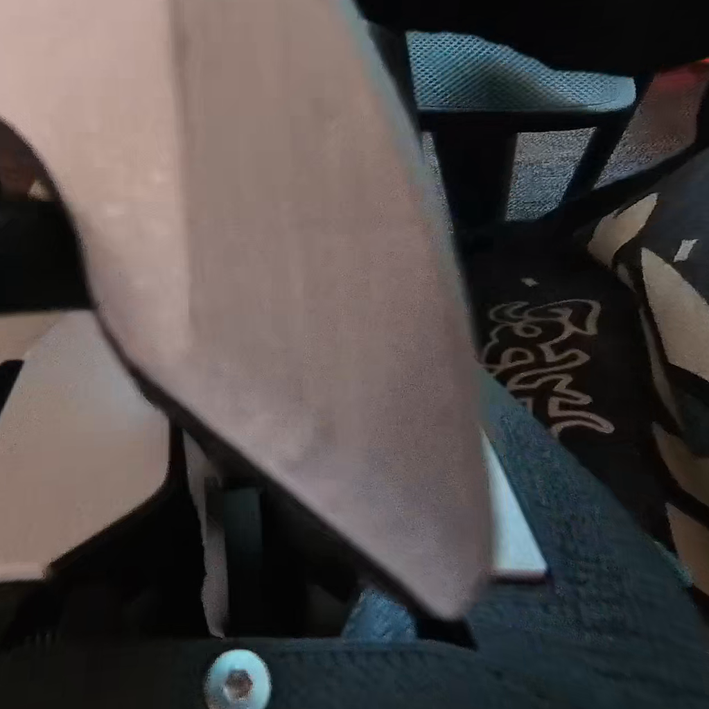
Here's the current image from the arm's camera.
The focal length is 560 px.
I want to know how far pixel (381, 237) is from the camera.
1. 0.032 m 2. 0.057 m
1
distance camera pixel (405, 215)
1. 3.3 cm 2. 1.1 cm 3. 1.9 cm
1
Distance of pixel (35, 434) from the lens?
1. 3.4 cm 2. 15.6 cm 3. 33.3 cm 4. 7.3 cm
4
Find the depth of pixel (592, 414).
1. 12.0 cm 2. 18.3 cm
2
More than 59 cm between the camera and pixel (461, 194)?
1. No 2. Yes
1
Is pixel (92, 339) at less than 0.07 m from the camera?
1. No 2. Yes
1
